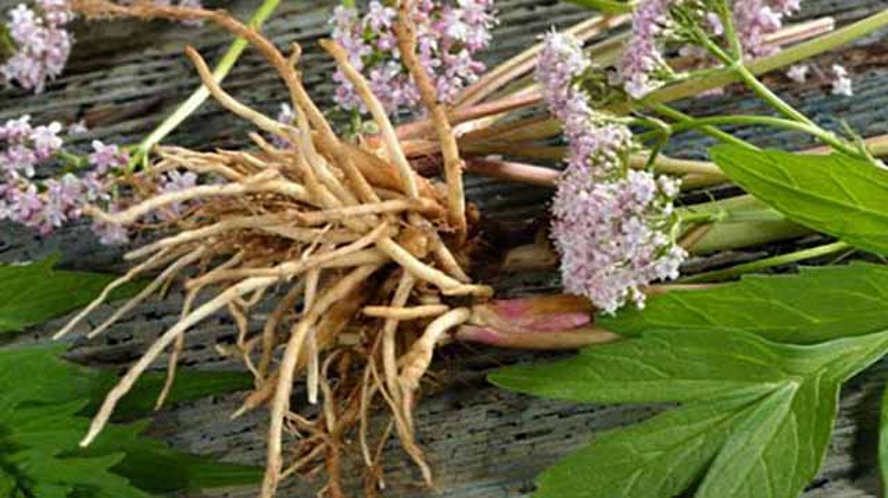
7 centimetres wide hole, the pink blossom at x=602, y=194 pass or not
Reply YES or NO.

YES

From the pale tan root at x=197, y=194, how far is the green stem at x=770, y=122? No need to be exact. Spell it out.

fifteen centimetres

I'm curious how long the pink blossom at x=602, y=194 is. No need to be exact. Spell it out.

seven centimetres

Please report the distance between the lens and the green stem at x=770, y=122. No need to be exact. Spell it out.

fifty-eight centimetres

